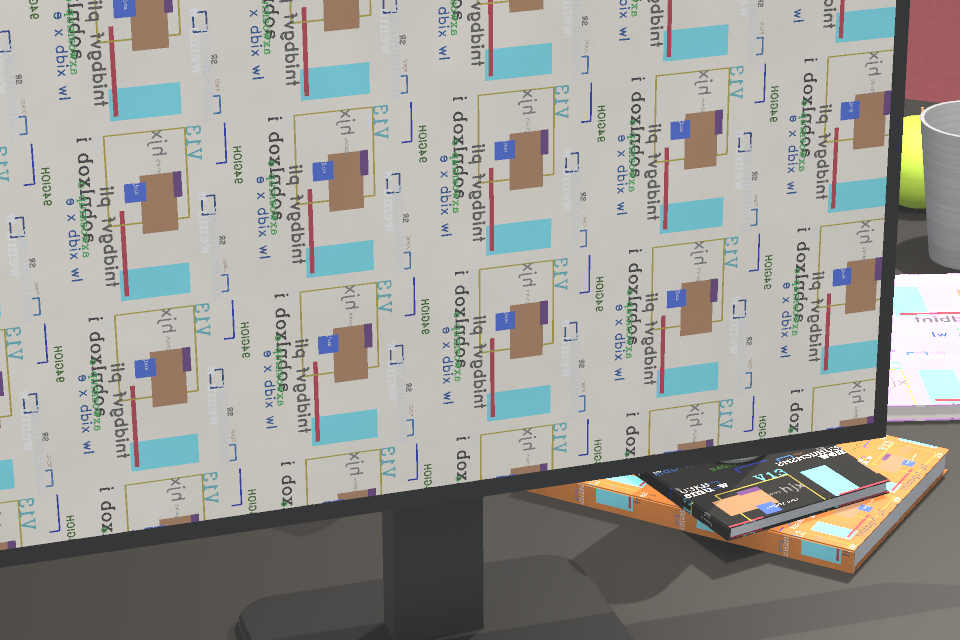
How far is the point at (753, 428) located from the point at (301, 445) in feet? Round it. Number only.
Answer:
1
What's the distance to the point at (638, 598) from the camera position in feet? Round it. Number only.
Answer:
6
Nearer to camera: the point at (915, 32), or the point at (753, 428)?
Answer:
point at (753, 428)
